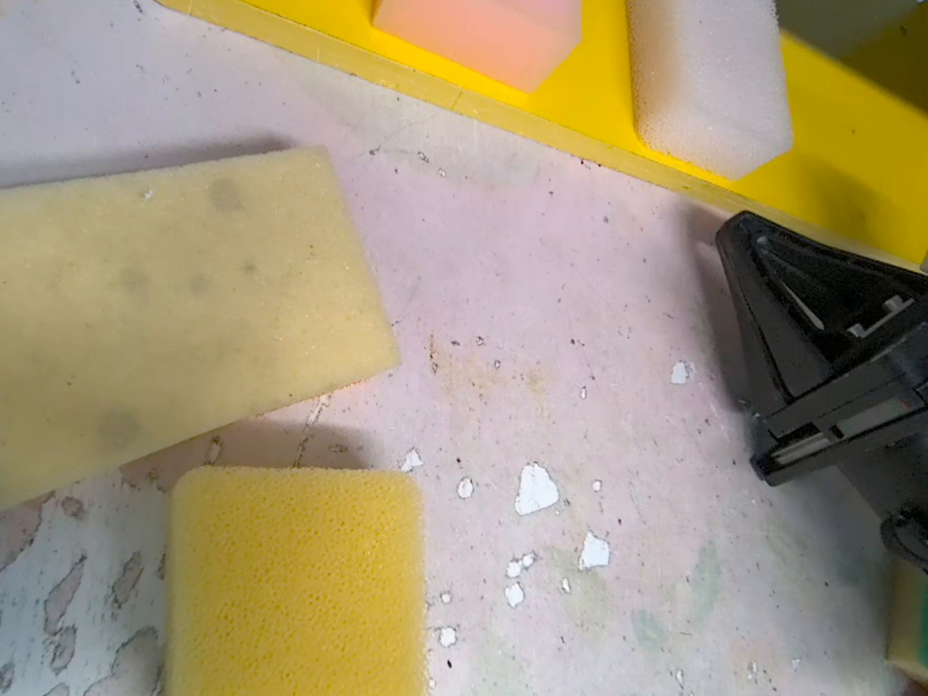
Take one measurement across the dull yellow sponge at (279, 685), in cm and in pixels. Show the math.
Real size: about 6.9 cm
Edges: (165, 685), (426, 685)
Size in the image = 426 - 165 = 261 px
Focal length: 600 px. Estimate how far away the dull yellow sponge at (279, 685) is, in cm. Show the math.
Depth = focal length * real size / size in the image = 600 * 6.9 / 261 = 15.9 cm
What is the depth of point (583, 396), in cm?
24.6
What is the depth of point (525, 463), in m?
0.228
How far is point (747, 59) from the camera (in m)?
0.263
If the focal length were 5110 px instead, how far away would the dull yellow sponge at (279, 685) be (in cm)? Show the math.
Depth = focal length * real size / size in the image = 5110 * 6.9 / 261 = 135.1 cm
